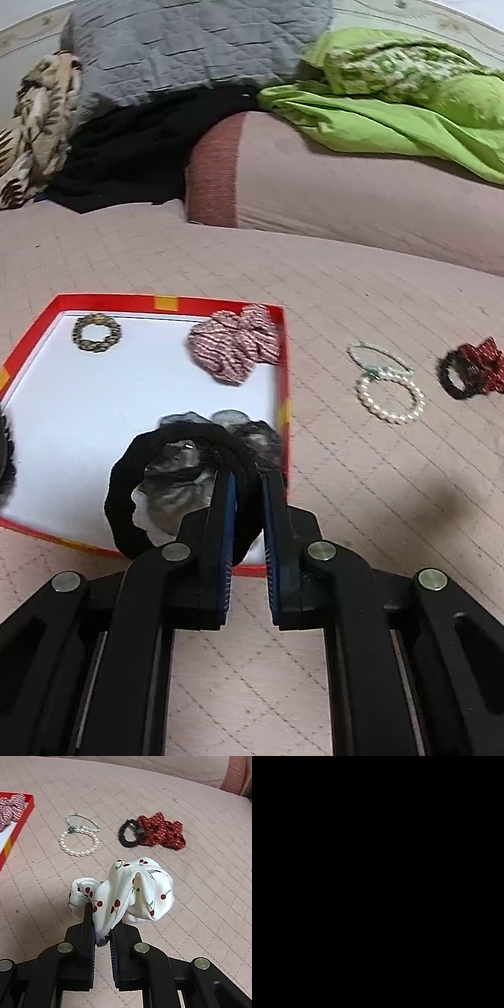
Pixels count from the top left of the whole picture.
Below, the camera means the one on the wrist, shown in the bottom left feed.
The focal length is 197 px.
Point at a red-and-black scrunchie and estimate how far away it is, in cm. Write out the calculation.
Pixel: (153, 830)
Opposite edges: (119, 828), (182, 831)
Size in pixels = √((182 − 119)² + (831 − 828)²) = 63 px
Actual size ≈ 12.0 cm
Depth = focal length × actual size ÷ size in pixels = 197 × 12.0 ÷ 63 = 37.5 cm
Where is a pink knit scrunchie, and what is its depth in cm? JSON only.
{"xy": [5, 811], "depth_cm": 32.8}
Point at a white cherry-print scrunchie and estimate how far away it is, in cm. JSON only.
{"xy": [128, 889], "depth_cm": 9.8}
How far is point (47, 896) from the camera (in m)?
0.274
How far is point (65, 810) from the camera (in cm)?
39.7
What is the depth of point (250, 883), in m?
0.310
